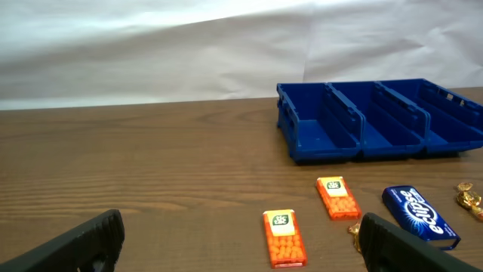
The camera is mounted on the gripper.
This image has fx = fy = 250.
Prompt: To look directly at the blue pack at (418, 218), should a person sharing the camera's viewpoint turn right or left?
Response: right

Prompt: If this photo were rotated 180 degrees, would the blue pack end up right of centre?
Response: no

